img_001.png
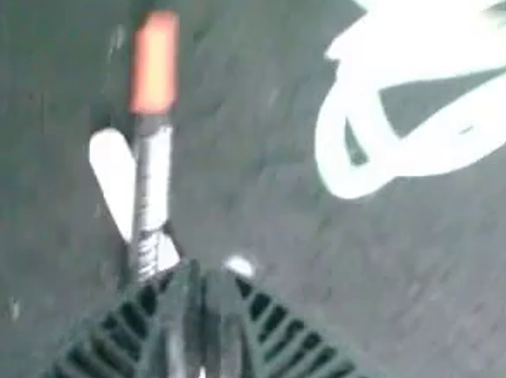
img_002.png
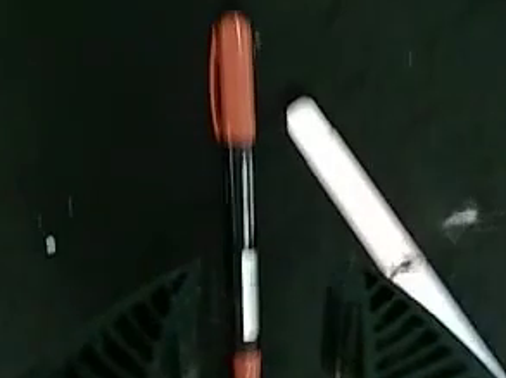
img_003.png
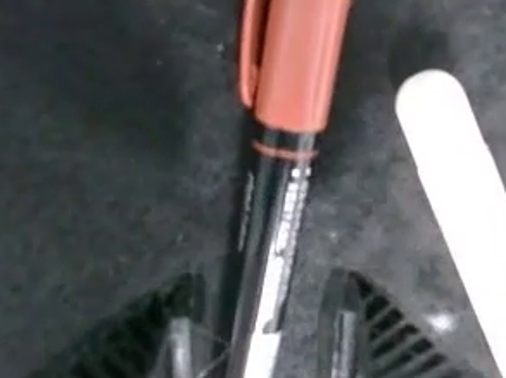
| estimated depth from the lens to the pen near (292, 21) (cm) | 12.3 |
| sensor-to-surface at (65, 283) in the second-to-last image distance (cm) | 28.5 |
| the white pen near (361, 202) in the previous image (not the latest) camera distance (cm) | 28.0 |
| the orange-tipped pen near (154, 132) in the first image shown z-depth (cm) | 25.8 |
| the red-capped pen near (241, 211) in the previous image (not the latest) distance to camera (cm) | 28.2 |
